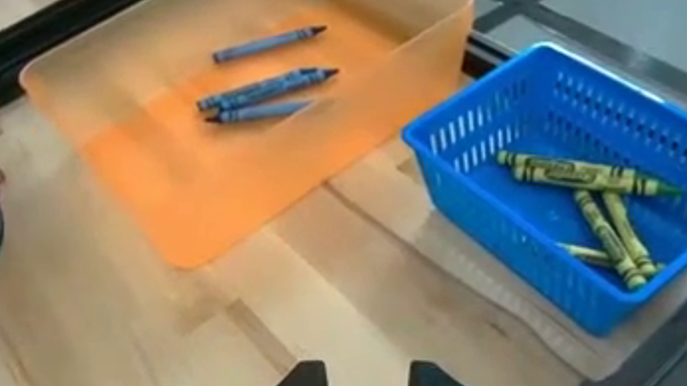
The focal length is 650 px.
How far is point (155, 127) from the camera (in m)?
0.475
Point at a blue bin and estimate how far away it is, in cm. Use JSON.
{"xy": [551, 107], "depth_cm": 38.7}
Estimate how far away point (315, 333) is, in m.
0.350
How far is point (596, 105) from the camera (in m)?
0.362
